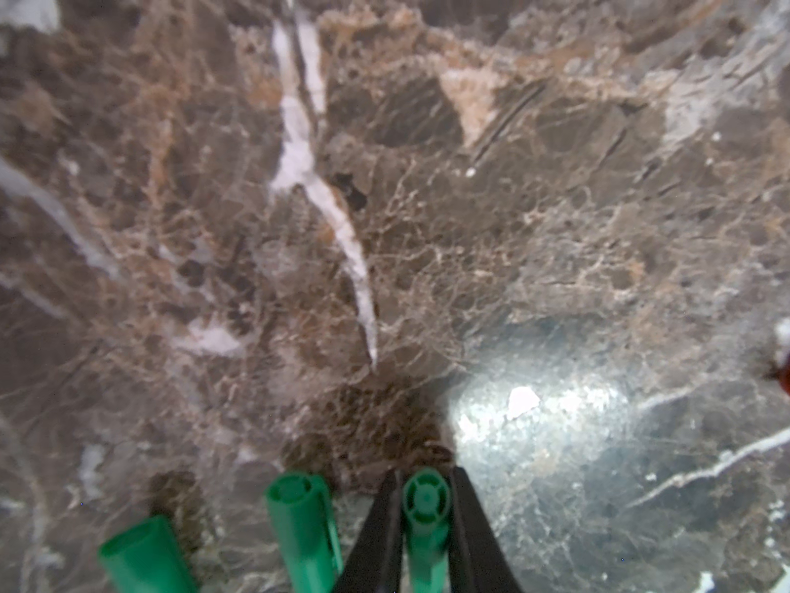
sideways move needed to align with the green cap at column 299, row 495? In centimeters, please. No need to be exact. left 3 cm
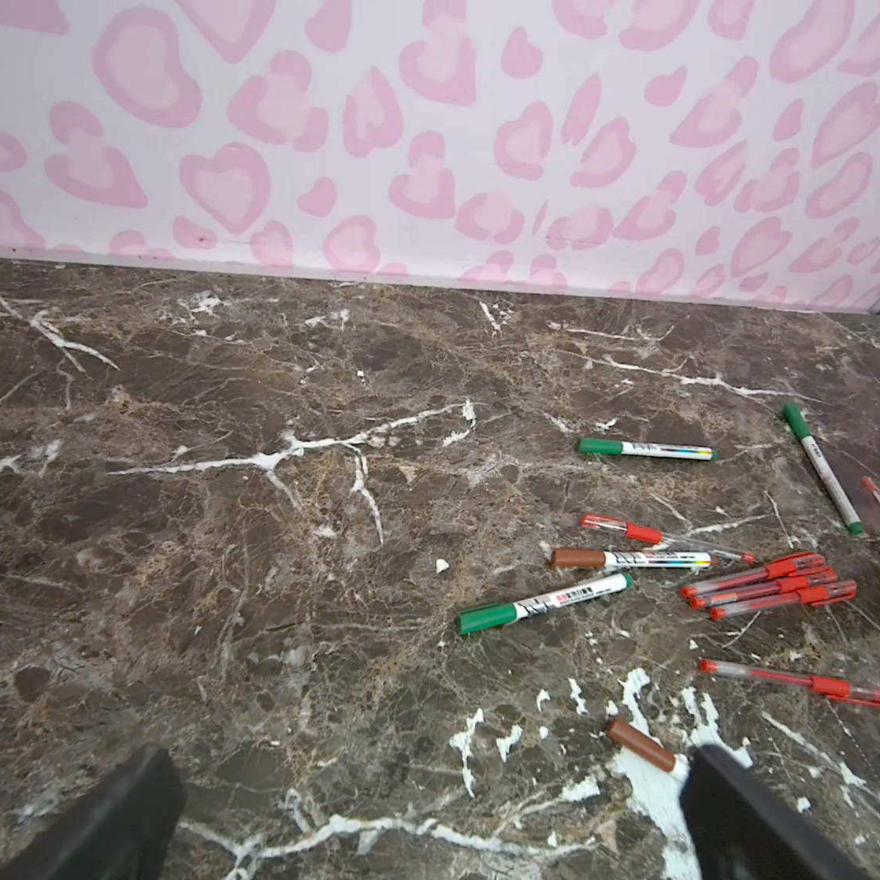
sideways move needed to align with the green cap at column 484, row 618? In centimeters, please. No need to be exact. right 4 cm
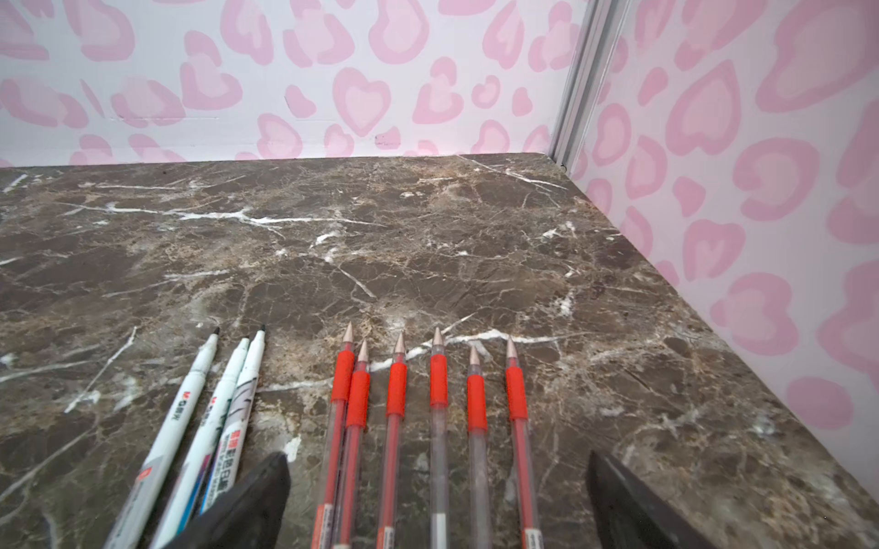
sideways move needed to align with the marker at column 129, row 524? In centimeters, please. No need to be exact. left 13 cm
